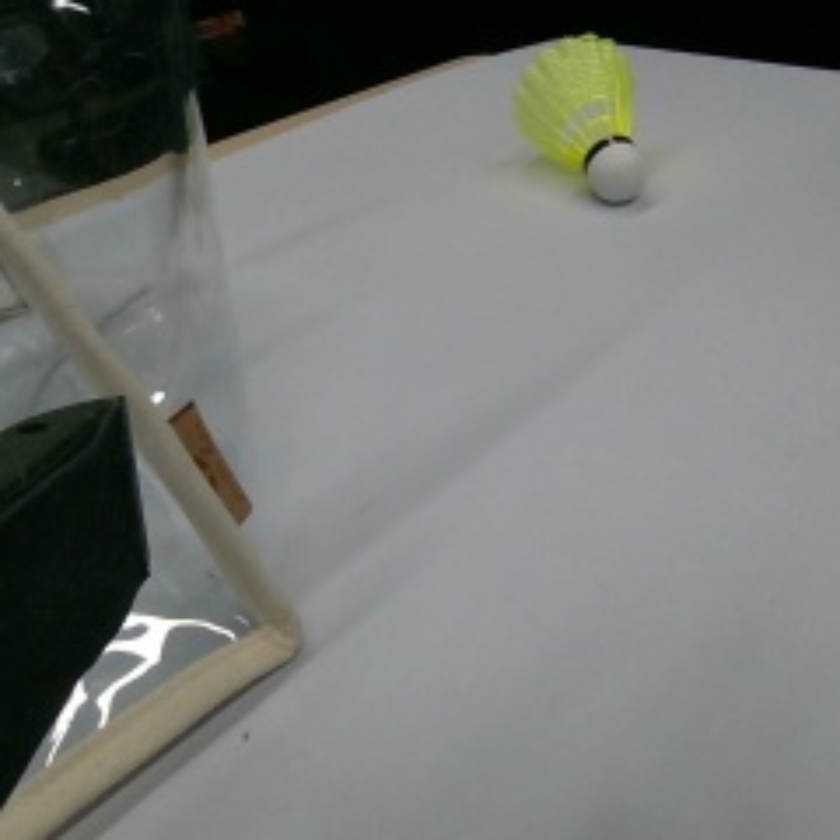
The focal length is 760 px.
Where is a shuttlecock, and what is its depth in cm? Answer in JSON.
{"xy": [579, 110], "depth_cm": 36.6}
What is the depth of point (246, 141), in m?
0.47
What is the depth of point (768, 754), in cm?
15.2
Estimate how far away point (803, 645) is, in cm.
17.1
